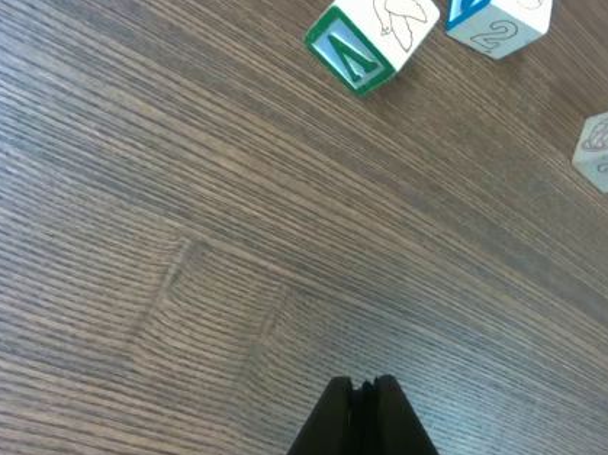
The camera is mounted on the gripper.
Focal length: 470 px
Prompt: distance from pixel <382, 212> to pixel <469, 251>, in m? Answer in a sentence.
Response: As the crow flies, pixel <382, 212> to pixel <469, 251> is 0.046 metres.

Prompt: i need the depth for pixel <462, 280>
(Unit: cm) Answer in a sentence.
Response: Pixel <462, 280> is at a depth of 19.4 centimetres.

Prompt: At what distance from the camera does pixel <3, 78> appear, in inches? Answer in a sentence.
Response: Pixel <3, 78> appears at a camera distance of 5.6 inches.

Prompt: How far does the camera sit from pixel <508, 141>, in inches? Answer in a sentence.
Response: The camera sees pixel <508, 141> at a depth of 8.1 inches.

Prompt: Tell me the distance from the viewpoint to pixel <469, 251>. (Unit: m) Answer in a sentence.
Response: Pixel <469, 251> appears at a camera distance of 0.196 metres.

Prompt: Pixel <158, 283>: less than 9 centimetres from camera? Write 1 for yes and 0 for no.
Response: 0

